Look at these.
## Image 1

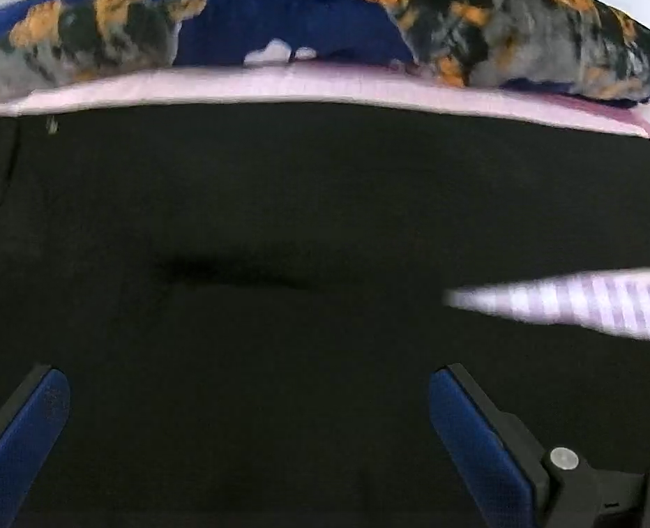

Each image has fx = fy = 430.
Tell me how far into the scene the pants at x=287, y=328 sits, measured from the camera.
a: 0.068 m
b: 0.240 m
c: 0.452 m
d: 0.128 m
b
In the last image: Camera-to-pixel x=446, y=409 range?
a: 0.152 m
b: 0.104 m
b
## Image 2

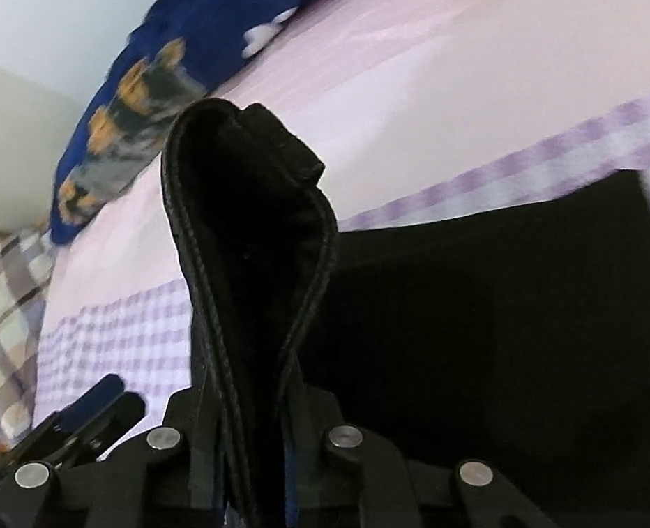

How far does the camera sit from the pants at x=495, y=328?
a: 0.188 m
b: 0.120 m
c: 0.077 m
a
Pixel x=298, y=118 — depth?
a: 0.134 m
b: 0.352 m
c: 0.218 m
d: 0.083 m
b
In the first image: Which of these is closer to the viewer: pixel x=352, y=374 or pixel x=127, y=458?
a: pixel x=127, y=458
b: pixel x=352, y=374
a
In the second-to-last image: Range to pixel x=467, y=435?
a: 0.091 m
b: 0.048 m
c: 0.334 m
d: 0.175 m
a
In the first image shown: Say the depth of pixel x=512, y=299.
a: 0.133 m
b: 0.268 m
b
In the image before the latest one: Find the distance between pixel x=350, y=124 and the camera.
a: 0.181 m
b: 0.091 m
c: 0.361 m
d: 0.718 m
c
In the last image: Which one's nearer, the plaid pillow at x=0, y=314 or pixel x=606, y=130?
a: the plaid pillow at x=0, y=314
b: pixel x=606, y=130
b
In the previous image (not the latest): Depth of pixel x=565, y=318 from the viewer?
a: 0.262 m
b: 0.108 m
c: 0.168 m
a
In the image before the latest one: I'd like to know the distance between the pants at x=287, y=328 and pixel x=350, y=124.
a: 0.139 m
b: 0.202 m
b
